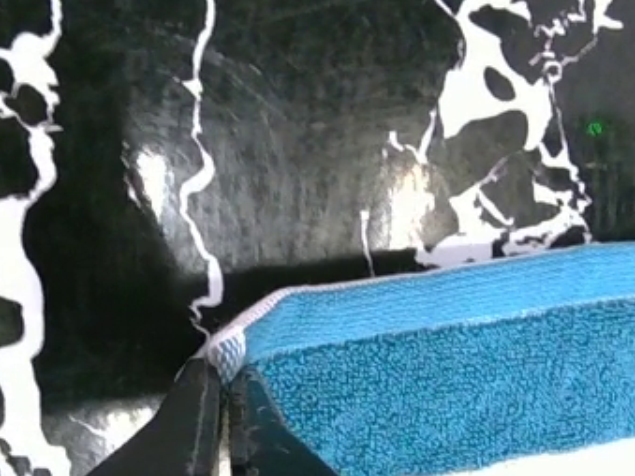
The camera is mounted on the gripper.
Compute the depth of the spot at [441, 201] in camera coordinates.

Estimated at 16.1 centimeters.

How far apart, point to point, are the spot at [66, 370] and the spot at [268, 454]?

My estimate is 6.3 centimeters.

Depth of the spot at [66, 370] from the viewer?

Looks like 13.8 centimeters.

